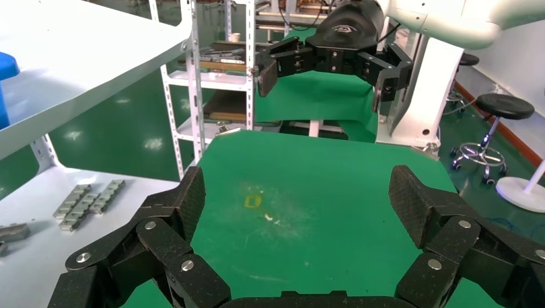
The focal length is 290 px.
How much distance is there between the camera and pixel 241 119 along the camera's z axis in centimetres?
179.8

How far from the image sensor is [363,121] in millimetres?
1451

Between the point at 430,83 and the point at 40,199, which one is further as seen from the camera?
the point at 430,83

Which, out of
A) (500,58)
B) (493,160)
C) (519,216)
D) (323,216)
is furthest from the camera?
(500,58)

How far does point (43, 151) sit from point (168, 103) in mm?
905

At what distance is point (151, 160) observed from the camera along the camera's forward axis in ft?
7.02

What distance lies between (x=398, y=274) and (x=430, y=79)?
5.700 ft

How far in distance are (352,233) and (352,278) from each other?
0.09m

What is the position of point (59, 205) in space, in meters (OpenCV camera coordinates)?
(-0.532, 0.129, 0.730)

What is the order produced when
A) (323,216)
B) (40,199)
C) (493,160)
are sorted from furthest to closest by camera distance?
(493,160)
(40,199)
(323,216)

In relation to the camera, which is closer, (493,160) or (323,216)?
(323,216)

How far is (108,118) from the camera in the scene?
2.63 metres

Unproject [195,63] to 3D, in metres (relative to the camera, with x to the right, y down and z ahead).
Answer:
(-0.168, -0.197, 0.639)

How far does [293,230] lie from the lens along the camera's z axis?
539 millimetres

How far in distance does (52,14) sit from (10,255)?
49.3 cm

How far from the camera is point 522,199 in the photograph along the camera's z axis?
1.90 meters

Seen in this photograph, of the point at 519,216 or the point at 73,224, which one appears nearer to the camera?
the point at 73,224

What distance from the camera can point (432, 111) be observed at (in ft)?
6.36

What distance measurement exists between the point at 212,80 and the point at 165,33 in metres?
1.04

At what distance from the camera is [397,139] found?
2134 millimetres

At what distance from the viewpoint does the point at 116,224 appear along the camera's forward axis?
0.69 m

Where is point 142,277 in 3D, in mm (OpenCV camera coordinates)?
(-46, 44, 103)

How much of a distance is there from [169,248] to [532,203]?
8.178 feet
